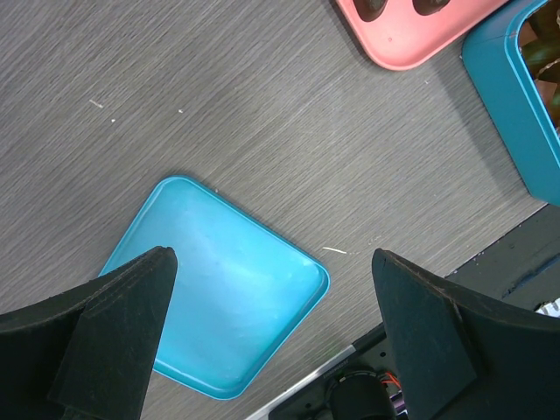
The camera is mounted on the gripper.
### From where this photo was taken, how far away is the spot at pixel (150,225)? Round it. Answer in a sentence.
It's about 31 cm away.

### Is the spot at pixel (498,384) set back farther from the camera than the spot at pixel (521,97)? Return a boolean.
false

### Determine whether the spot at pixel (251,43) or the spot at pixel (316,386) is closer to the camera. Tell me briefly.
the spot at pixel (251,43)

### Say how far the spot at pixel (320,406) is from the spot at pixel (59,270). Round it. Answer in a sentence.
They're about 31 cm apart.

